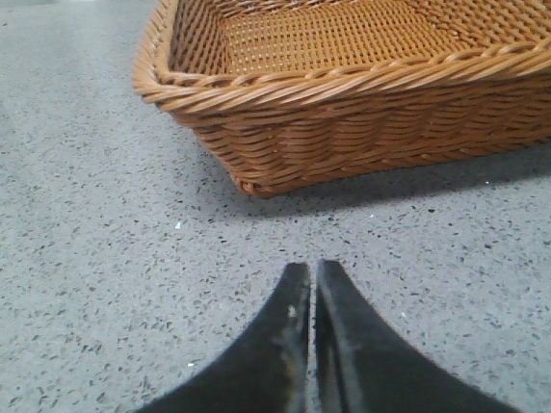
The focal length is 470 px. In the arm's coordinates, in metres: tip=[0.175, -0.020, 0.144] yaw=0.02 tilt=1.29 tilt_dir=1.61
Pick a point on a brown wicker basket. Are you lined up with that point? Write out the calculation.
Brown wicker basket: pixel (385, 116)
Going straight down, the gripper lands at: (309, 407)
Gap right in the picture ≈ 0.032 m
Gap up in the picture ≈ 0.096 m
Picture right, in the arm's axes = (cos(yaw), sin(yaw)) = (cos(0.02), sin(0.02)) = (1.000, 0.020)
Picture up, in the arm's axes = (-sin(yaw), cos(yaw)) = (-0.020, 1.000)
Move = gap right × picture right + gap up × picture up = 0.032 × (1.000, 0.020) + 0.096 × (-0.020, 1.000) = (0.030, 0.097) m
Target = tip + move = (0.175, -0.020) + (0.030, 0.097) = (0.205, 0.077) m
Length of the move = √(0.030² + 0.097²) = 0.102 m
Lined up (within 0.02 m)? 0.102 ≥ 0.02, so no
